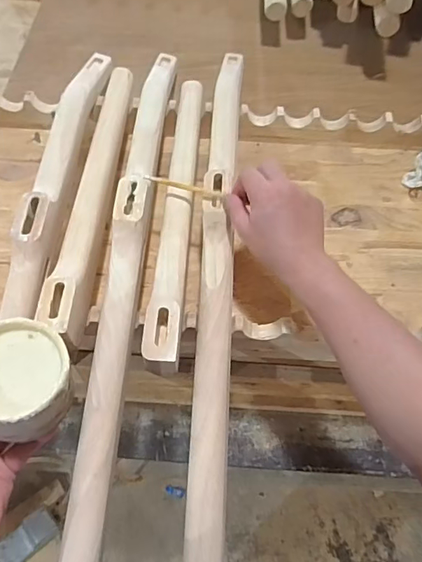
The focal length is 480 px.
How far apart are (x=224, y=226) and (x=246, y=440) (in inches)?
12.76

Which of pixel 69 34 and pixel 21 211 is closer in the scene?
pixel 21 211

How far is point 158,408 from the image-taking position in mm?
690

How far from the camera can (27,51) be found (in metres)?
0.836

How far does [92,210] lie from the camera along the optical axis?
1.739ft

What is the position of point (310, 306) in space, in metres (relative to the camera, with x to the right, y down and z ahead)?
(0.090, 0.023, 0.426)

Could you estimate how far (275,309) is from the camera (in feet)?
1.802

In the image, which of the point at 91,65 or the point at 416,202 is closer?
the point at 416,202

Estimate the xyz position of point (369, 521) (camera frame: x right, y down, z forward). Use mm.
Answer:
(431, 654, 1270)

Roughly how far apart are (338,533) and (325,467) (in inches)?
30.30

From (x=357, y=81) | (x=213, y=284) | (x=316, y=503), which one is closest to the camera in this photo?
(x=213, y=284)

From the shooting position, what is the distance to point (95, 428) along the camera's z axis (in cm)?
41.5

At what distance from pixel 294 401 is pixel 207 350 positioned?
27.8 cm

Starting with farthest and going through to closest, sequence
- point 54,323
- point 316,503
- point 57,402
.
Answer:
point 316,503 > point 54,323 > point 57,402

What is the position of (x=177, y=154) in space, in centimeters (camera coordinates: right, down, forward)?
(-4.1, -15.3, 58.0)

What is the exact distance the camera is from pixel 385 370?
1.265ft

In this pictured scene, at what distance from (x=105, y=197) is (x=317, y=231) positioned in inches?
9.66

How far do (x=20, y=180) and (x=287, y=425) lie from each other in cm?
50.8

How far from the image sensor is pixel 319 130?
671 millimetres

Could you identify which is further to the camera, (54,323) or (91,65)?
(91,65)

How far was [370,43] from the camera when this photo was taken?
34.02 inches

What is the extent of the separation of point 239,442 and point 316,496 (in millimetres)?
811

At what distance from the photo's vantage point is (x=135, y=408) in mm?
684
